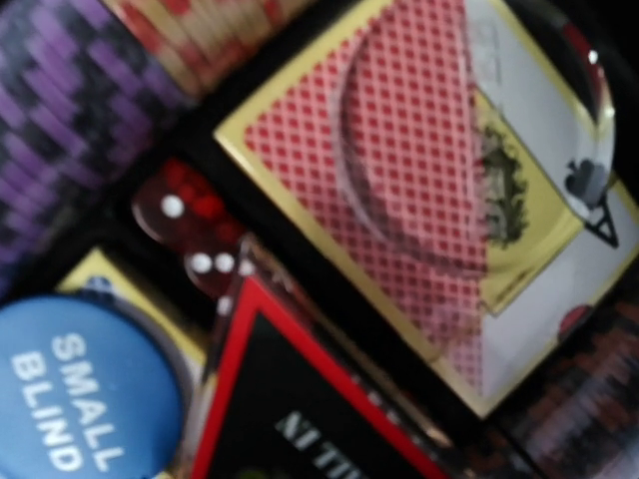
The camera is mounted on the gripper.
closer one (the spot at pixel (117, 71), the spot at pixel (622, 263)):
the spot at pixel (117, 71)
distance from the spot at pixel (584, 298) to the spot at pixel (369, 188):
6 centimetres
measured depth of the spot at pixel (584, 298):
11 centimetres
the spot at pixel (52, 449) camera range:
10 centimetres
